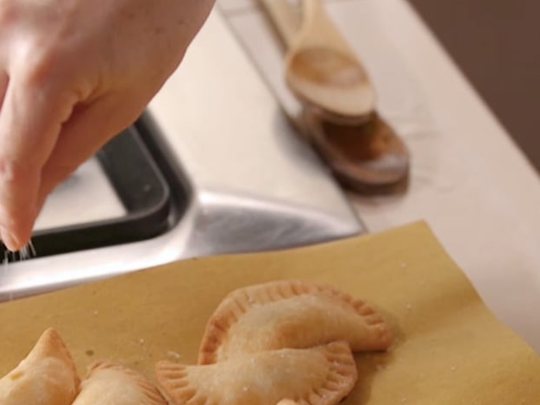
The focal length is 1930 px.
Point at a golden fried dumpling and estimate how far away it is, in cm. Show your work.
Location: (260, 384)
Edge pixels: (168, 395), (356, 370)
Span in pixels = sqrt((356 - 168)^2 + (395 - 370)^2) = 190 px
Physical span: about 8.8 cm
Depth = focal length * physical span / span in pixels = 1930 * 8.8 / 190 = 89.4 cm
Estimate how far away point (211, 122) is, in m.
1.093
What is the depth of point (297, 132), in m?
1.089
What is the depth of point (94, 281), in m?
0.978
